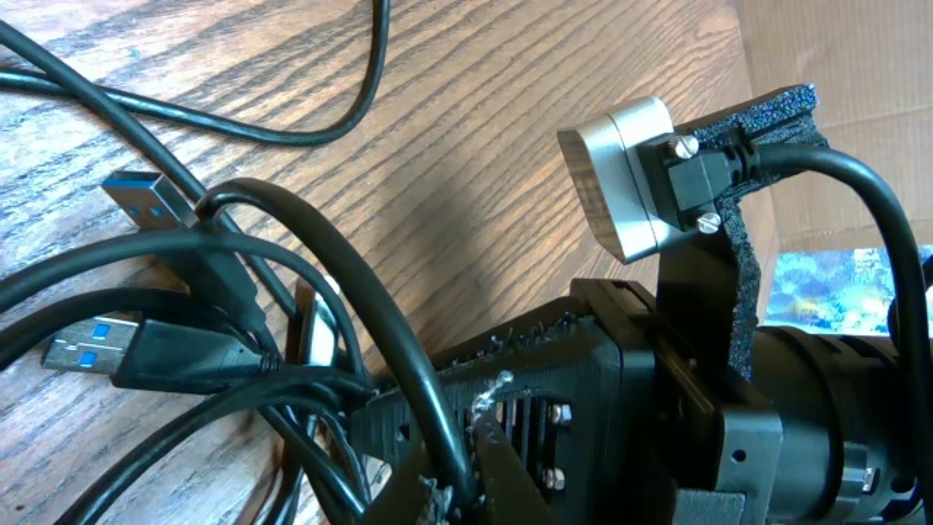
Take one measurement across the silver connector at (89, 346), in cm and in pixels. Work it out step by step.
True size ≈ 1.2 cm
Opposite edges: (87, 371), (92, 318)
Size in the image = √((92 - 87)² + (371 - 318)²) = 53 px
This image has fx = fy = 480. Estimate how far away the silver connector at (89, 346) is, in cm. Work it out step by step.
Depth = focal length · true size / size in the image = 480 · 1.2 / 53 = 10.9 cm
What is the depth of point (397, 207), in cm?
18.3
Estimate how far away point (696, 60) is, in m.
0.506
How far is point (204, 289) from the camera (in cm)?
11.7
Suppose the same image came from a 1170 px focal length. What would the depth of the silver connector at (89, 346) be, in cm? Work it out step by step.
Depth = focal length · true size / size in the image = 1170 · 1.2 / 53 = 26.5 cm
